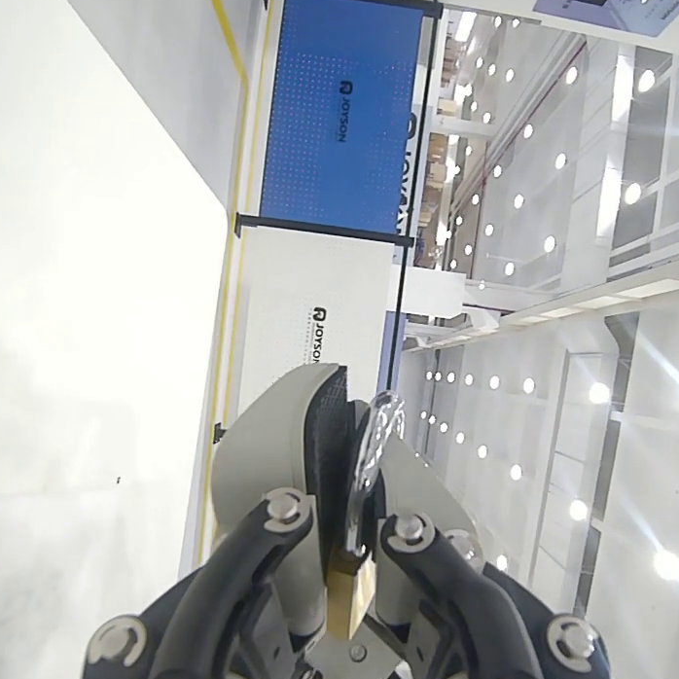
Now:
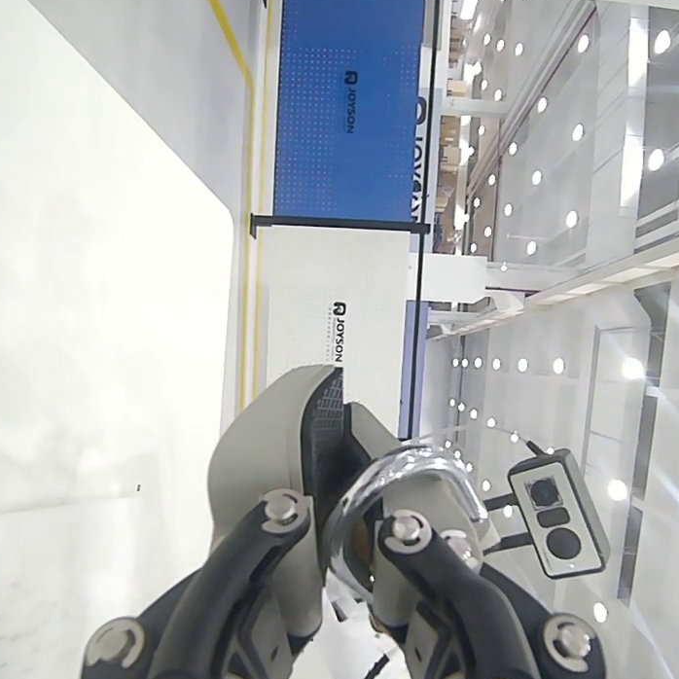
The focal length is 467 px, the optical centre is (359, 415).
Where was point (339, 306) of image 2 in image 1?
[319, 312]
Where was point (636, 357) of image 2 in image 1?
[603, 382]
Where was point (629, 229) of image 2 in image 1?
[604, 258]
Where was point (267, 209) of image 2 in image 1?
[253, 209]
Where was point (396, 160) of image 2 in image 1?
[385, 172]
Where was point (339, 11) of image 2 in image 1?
[339, 21]
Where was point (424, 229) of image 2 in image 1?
[408, 242]
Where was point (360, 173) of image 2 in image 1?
[349, 182]
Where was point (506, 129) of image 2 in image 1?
[492, 152]
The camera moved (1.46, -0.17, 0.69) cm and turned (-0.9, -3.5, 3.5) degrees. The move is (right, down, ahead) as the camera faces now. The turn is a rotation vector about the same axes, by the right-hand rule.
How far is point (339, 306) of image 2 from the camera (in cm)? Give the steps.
Match in image 1: (319, 312)
Lens distortion: small
Corrected for the turn = (319, 312) rotated by (0.9, 3.5, -3.5) degrees = (341, 306)
Parallax in x = 341 - 339 = 2 px, too small to triangulate
Depth ~ 320.6 cm
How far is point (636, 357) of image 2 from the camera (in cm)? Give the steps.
Match in image 1: (603, 382)
Lens distortion: small
Corrected for the turn = (603, 382) rotated by (0.9, 3.5, -3.5) degrees = (638, 357)
Parallax in x = 638 - 636 = 2 px, too small to triangulate
Depth ~ 603.1 cm
